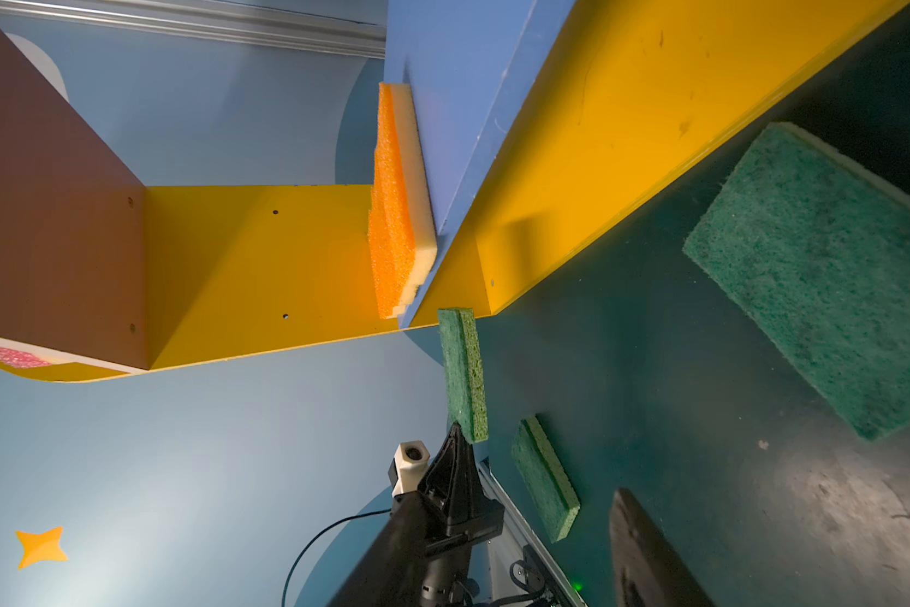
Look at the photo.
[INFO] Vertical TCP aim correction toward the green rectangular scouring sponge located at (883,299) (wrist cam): Up.
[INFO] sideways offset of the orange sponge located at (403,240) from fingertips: Left: 7 cm.
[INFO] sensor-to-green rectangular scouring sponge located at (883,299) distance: 14 cm.
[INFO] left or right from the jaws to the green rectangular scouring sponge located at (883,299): Right.
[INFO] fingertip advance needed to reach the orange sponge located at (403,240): 16 cm.
